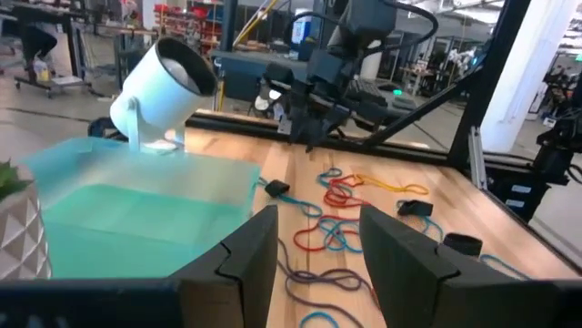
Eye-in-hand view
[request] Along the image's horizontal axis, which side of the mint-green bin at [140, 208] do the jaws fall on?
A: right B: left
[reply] A: right
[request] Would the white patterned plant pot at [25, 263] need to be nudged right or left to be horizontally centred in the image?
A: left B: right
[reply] B: right
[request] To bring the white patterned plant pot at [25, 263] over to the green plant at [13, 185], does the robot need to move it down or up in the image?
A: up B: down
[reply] A: up
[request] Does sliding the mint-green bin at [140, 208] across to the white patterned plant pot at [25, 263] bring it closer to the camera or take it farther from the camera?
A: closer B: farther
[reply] A: closer
